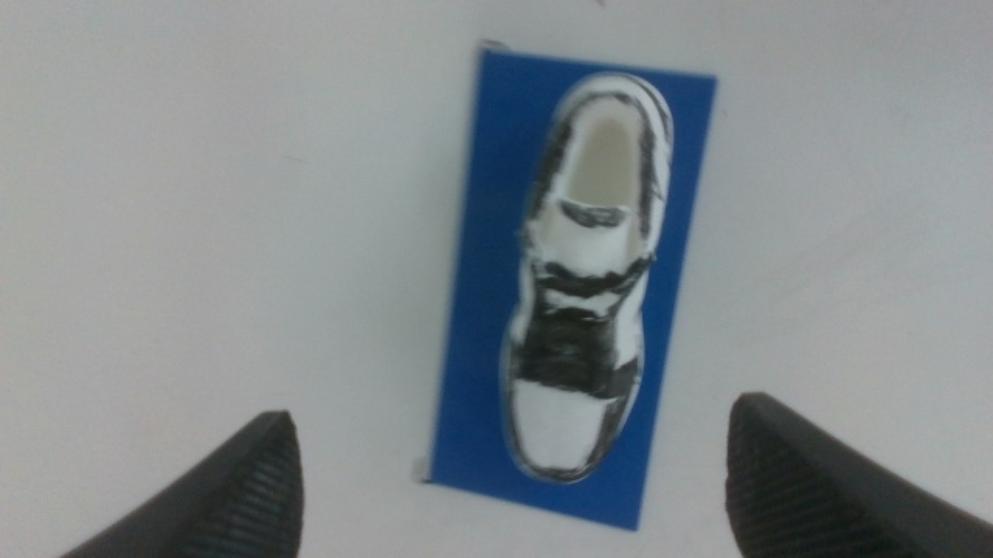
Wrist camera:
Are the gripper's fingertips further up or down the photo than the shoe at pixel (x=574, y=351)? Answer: down
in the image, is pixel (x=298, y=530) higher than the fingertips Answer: no
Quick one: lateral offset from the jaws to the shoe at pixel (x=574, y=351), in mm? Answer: 25mm to the right
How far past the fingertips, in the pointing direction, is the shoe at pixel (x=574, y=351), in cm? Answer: 12.8cm
